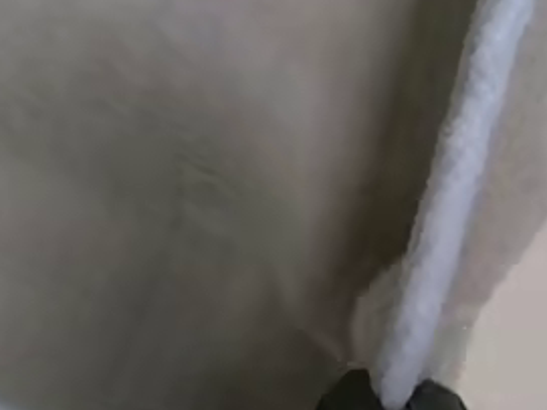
Relative to the surface at (477, 126), the surface at (257, 168) is further back by sixty-four millimetres.
Along the camera's viewing axis, the surface at (122, 273) is one hundred eighty-four millimetres out.
Seen from the camera, the surface at (358, 265) lies at a depth of one hundred sixty-five millimetres.
The camera sees the surface at (25, 99) at a depth of one hundred eighty-eight millimetres.
